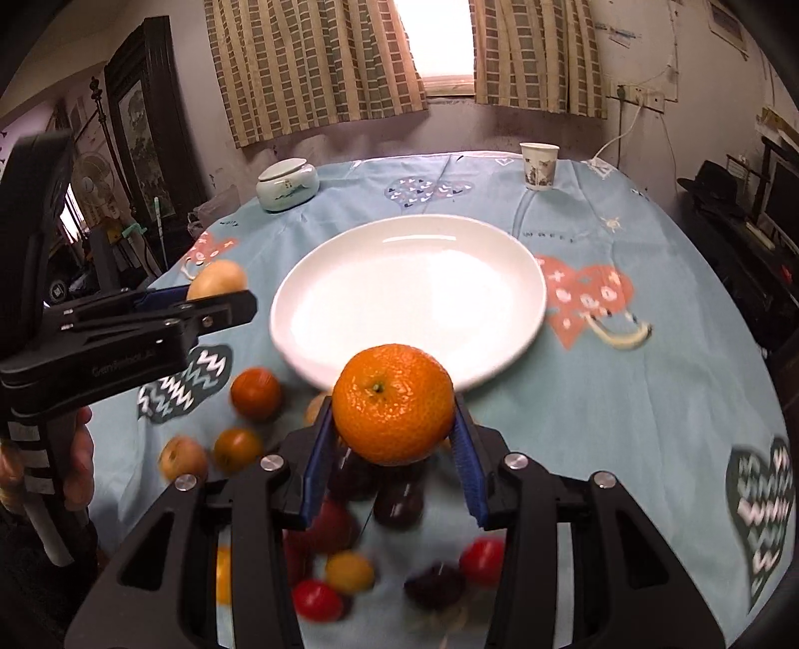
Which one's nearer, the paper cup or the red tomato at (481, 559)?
the red tomato
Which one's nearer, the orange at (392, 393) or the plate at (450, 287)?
the orange
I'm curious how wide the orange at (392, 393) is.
42 millimetres
